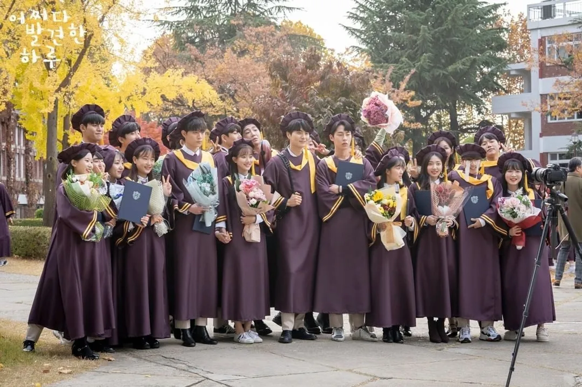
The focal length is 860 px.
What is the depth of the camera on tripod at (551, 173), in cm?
660.5
